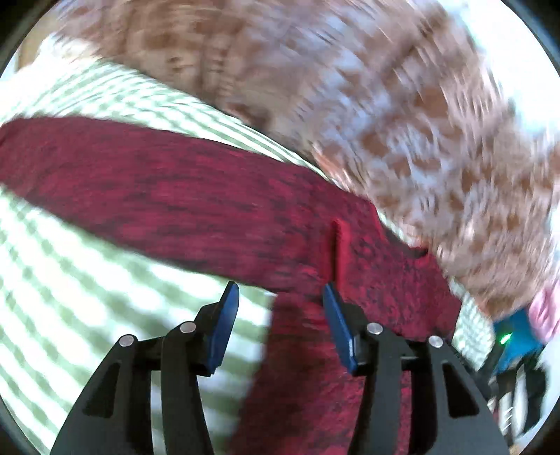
the spot at (312, 176) minus the spot at (147, 299) depth - 13.9 centimetres
the spot at (358, 179) minus the spot at (154, 328) depth - 28.7 centimetres
the spot at (420, 109) minus the spot at (218, 298) depth - 10.2 centimetres
the spot at (299, 177) camera depth - 23.9 centimetres
